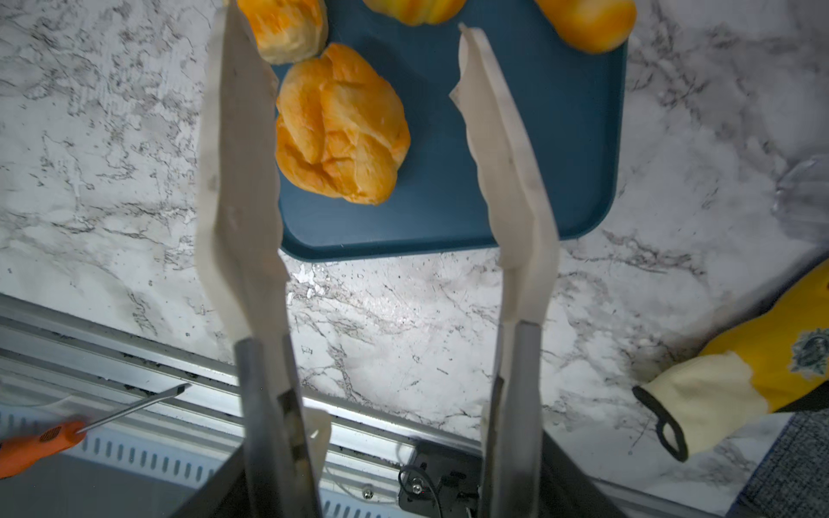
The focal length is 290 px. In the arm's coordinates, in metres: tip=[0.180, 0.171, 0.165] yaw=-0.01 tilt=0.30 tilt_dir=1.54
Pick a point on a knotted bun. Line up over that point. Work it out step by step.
Knotted bun: pixel (341, 125)
Going straight down, the gripper lands at: (398, 279)
Offset right in the picture ~ -0.034 m
Offset up in the picture ~ 0.106 m
Picture right, in the arm's axes = (cos(yaw), sin(yaw)) = (cos(-0.01), sin(-0.01)) = (1.000, -0.010)
Picture up, in the arm's axes = (-sin(yaw), cos(yaw)) = (0.010, 1.000)
Move = offset right * picture right + offset up * picture up = -0.034 * (1.000, -0.010) + 0.106 * (0.010, 1.000) = (-0.033, 0.106) m
New position = tip + move = (0.180, 0.171) + (-0.033, 0.106) = (0.147, 0.277) m
Distance to move = sqrt((-0.033)**2 + 0.106**2) = 0.111 m
Already lined up (within 0.02 m)? 0.111 >= 0.02, so no
